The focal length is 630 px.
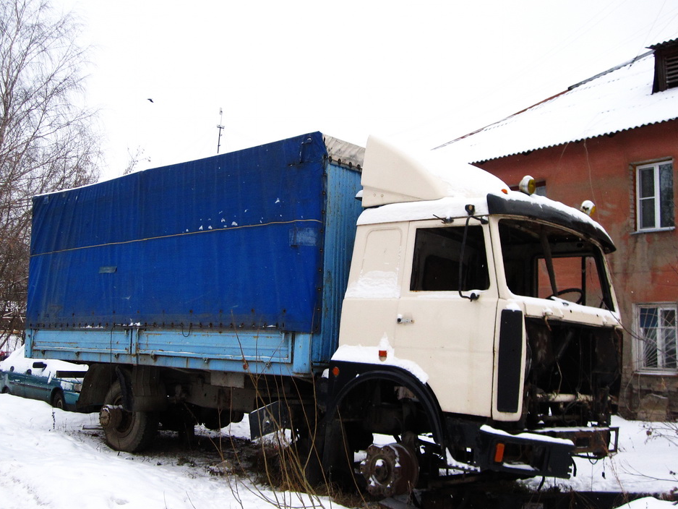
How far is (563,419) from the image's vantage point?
504 centimetres

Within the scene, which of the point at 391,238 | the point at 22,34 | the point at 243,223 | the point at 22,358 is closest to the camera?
the point at 391,238

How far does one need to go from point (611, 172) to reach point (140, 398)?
1006 centimetres

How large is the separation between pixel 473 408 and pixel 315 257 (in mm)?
2082

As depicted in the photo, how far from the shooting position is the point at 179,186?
7514 mm

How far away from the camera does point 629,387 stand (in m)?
11.7

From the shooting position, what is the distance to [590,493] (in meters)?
5.27

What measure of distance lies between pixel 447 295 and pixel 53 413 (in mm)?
6857

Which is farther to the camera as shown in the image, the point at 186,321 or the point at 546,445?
the point at 186,321

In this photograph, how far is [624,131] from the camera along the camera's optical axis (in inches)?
497

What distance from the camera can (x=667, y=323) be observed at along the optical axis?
39.1 feet

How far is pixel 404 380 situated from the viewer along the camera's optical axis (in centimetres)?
501

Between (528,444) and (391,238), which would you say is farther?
(391,238)

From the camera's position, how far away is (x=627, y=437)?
9215mm

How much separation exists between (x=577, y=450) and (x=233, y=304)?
358 centimetres

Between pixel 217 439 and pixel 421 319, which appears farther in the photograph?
pixel 217 439

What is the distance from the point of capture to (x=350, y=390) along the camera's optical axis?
5401mm

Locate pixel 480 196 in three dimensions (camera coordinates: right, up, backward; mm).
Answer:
(1224, 504, -5464)

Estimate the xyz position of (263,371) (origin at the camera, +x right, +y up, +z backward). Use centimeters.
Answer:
(-72, -112, -605)

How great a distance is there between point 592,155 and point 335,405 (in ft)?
32.7

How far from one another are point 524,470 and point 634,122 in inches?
388

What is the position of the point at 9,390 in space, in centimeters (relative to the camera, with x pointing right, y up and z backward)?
(-641, -265, -1239)

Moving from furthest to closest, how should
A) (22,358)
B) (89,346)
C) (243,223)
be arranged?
(22,358) → (89,346) → (243,223)
